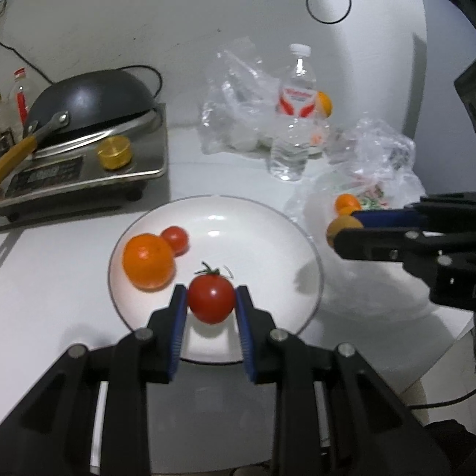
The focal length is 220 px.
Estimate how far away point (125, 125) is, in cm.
30.3
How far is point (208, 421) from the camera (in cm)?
11.2
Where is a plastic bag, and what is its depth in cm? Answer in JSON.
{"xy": [370, 157], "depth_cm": 29.1}
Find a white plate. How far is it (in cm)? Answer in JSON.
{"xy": [268, 255], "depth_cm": 21.6}
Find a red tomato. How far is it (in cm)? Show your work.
Position in the image: (173, 235)
Edges: (168, 227), (186, 251)
Apparent size = √((186 - 168)² + (251 - 227)²) = 30 px
Physical size ≈ 2.8 cm
Distance from the camera = focal length · physical size / apparent size = 220 · 2.8 / 30 = 20.5 cm
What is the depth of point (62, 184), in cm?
21.6
